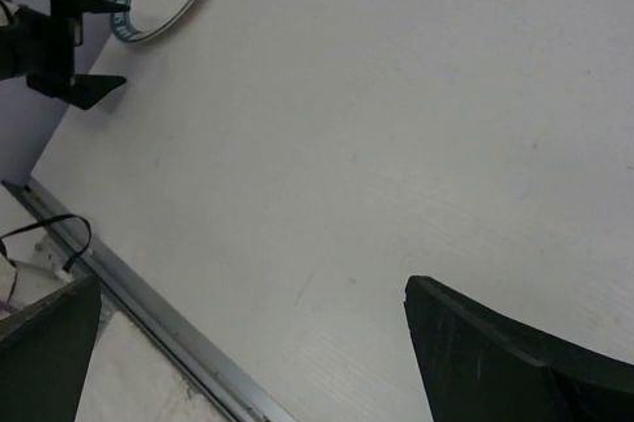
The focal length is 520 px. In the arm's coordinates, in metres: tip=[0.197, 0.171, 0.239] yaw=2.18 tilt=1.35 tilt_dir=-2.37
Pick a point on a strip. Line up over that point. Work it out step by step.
Strip: pixel (212, 376)
Spot straight below the gripper: (473, 378)
Error right in the image: about -0.220 m
Error up in the image: about 0.019 m
Image right, in the arm's axes = (cos(yaw), sin(yaw)) = (cos(2.18), sin(2.18)) = (-0.572, 0.820)
Image up, in the arm's axes = (-sin(yaw), cos(yaw)) = (-0.820, -0.572)
Move = error right * image right + error up * image up = -0.220 * (-0.572, 0.820) + 0.019 * (-0.820, -0.572) = (0.110, -0.191) m
Target = tip + move = (0.197, 0.171) + (0.110, -0.191) = (0.307, -0.020) m
Length of the move = sqrt(0.110^2 + (-0.191)^2) = 0.220 m
Lined up to begin with (within 0.02 m)? 0.220 >= 0.02, so no
